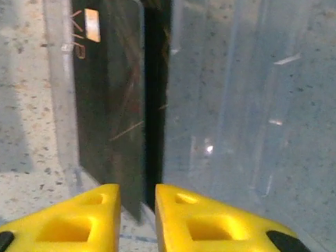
1. State the distance between the gripper fingertips and the dark credit card @ <109, 97>. I need it in inches.
1.4 in
